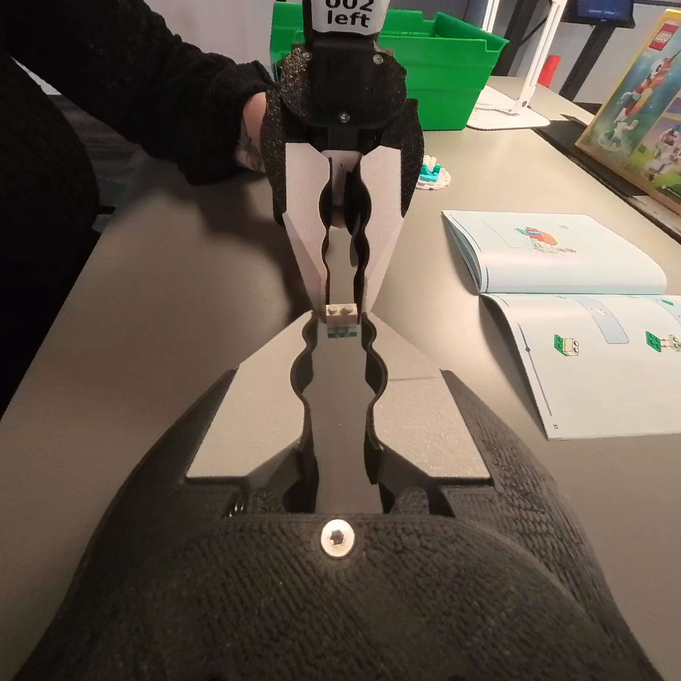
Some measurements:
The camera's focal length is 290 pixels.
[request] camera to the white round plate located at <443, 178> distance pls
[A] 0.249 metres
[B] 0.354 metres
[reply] [B]
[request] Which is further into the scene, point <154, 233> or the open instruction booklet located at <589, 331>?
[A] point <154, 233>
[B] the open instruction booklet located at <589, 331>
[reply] [A]
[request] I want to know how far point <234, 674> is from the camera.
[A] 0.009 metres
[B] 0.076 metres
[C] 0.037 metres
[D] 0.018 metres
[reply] [C]
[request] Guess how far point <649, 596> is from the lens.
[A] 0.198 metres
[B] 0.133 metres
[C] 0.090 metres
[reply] [B]
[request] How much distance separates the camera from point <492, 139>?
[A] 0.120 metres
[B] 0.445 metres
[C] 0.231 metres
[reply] [B]
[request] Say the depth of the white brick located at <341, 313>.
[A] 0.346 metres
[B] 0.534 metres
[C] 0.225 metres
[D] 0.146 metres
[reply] [D]
